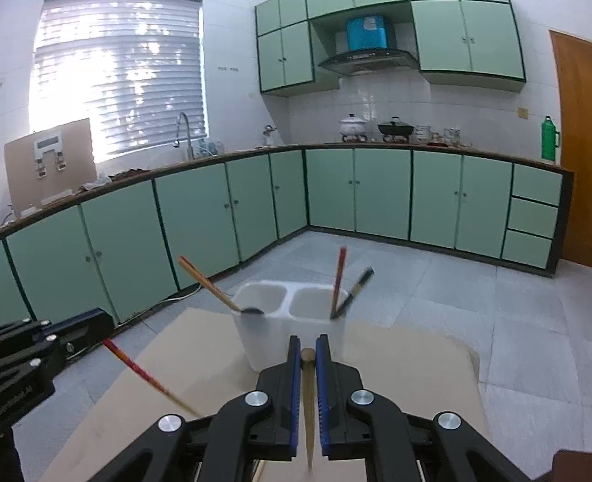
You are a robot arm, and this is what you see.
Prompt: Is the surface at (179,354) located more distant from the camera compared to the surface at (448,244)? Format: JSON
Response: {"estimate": false}

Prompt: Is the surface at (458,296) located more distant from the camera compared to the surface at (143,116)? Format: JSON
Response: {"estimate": false}

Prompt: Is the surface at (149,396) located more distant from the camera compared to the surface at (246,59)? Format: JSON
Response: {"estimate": false}

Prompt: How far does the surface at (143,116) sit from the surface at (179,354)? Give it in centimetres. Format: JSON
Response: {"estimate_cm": 190}

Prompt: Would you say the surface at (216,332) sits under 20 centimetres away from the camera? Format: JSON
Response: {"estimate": false}

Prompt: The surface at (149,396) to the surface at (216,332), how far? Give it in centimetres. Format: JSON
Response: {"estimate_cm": 18}

